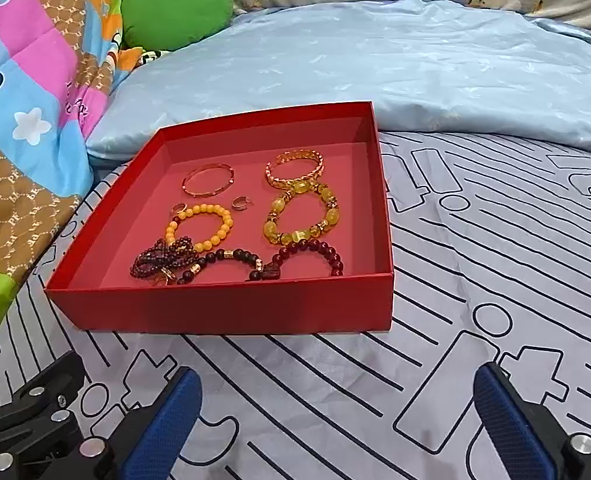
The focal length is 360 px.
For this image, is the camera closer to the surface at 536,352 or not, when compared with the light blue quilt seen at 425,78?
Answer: yes
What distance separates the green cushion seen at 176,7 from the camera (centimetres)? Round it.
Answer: 83 centimetres
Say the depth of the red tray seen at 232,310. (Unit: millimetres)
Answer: 204 millimetres
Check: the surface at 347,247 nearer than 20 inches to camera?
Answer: yes
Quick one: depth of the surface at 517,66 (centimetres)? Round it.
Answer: 47 centimetres
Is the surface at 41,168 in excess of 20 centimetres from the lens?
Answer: yes
